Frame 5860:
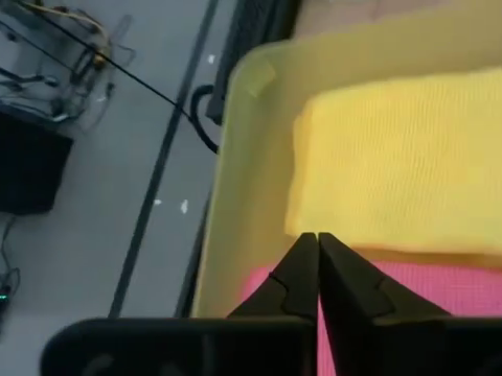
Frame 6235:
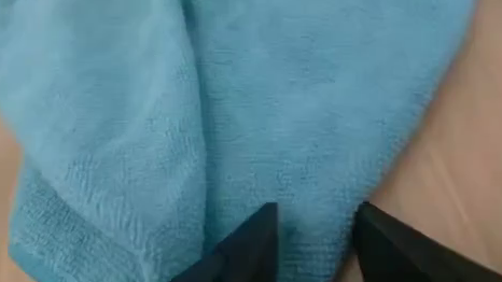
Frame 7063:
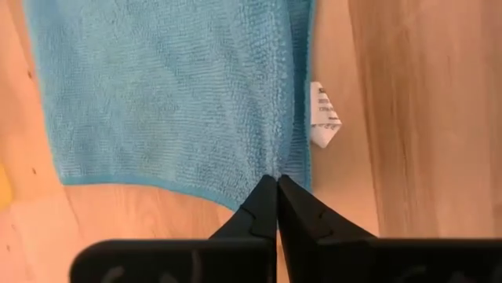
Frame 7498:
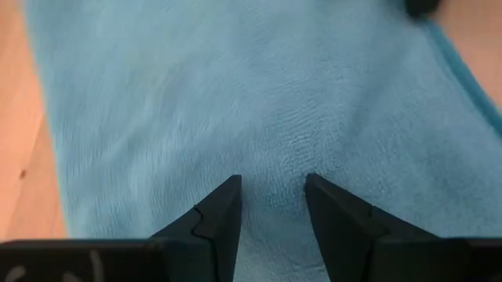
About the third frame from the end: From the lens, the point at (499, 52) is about 0.4 ft away.
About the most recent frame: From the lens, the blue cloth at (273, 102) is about 0.4 ft away.
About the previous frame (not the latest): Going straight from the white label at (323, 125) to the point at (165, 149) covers 0.3 ft.
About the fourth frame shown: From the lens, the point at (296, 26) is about 0.4 ft away.
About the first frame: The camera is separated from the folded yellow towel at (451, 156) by 0.4 ft.
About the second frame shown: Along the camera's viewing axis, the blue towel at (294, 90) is 0.4 ft out.
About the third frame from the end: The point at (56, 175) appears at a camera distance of 0.5 ft.
